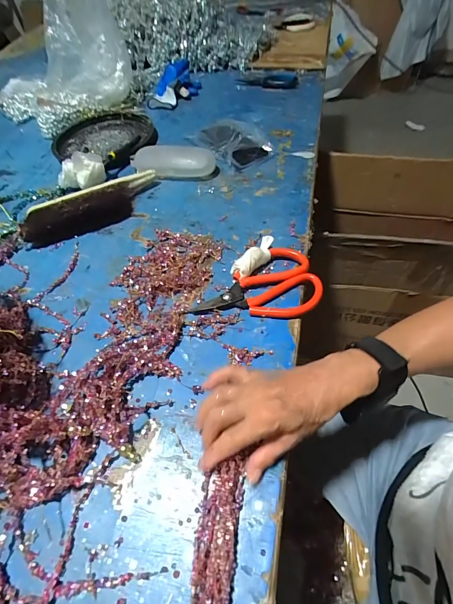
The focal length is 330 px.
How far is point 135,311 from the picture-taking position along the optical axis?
44.0cm

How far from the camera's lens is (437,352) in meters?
0.337

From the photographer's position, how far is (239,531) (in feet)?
0.959

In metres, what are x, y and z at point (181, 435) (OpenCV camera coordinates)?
(-0.048, 0.142, 0.346)

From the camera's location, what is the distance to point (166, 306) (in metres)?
0.448

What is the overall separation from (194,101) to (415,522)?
94.6 centimetres

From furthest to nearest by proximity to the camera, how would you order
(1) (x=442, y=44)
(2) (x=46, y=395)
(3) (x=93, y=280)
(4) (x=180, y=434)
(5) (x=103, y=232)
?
(1) (x=442, y=44)
(5) (x=103, y=232)
(3) (x=93, y=280)
(2) (x=46, y=395)
(4) (x=180, y=434)

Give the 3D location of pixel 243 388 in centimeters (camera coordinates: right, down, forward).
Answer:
(1.7, 8.4, 31.9)

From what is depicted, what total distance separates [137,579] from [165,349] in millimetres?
216

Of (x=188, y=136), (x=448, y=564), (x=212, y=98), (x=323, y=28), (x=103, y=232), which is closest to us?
(x=448, y=564)

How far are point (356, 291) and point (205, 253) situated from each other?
51.5 cm

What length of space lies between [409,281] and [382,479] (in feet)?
1.672

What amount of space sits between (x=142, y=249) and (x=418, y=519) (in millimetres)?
484

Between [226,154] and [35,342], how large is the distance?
482 mm

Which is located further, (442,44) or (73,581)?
(442,44)

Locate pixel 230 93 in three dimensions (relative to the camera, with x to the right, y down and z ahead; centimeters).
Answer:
(1.1, -55.5, 86.5)

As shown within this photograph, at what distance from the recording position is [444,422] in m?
0.468

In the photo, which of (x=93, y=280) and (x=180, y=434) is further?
(x=93, y=280)

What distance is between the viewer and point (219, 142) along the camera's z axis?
667mm

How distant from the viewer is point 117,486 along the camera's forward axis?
1.053 ft

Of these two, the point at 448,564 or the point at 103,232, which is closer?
the point at 448,564

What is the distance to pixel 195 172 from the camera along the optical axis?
61.2 centimetres

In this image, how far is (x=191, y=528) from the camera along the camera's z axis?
296 mm
